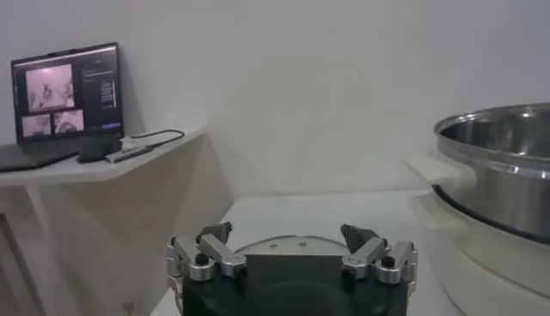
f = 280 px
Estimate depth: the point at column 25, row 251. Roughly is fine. 105 cm
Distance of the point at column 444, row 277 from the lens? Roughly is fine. 37 cm
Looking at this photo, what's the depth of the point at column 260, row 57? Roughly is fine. 70 cm
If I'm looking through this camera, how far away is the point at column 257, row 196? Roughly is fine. 78 cm
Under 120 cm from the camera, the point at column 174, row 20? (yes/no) Yes
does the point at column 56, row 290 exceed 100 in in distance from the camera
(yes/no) No
